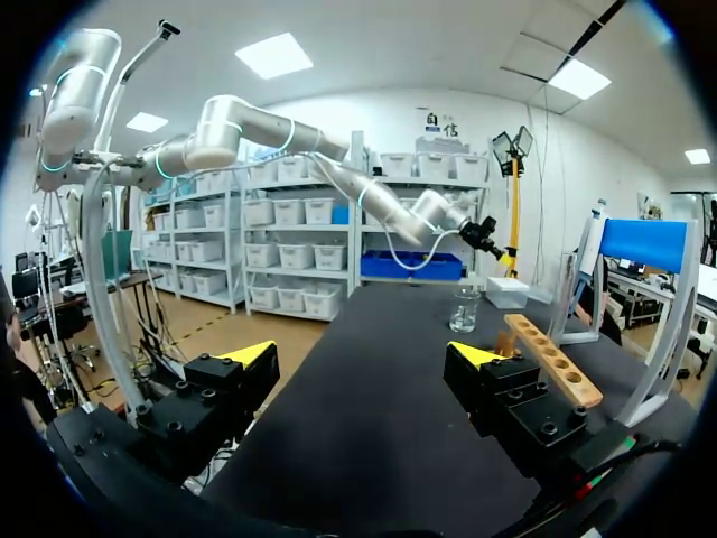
which is nearer, the spot at pixel column 213, row 203 or the spot at pixel column 286, row 369
a. the spot at pixel column 213, row 203
b. the spot at pixel column 286, row 369
Answer: b
How much distance separates the camera from the spot at pixel column 309, row 297?
a. 7.0 feet
b. 13.8 feet
Answer: a
how far away is the spot at pixel column 257, row 74 from the camera in this shot
a. 2.9 feet
b. 4.1 feet
c. 5.8 feet
d. 2.0 feet
Answer: c
The spot at pixel column 210, row 246: how much farther than the spot at pixel column 341, row 352?
a. 3.4 feet
b. 6.8 feet
Answer: b
Please tell me the depth of the spot at pixel column 341, row 407 as seen from the camera.
a. 2.7 feet
b. 0.8 feet
c. 1.5 feet
Answer: b
What's the distance between the spot at pixel column 213, row 203 and the spot at pixel column 341, row 352?
a. 3.0 feet
b. 10.2 feet
c. 5.5 feet
d. 1.6 feet
Answer: b
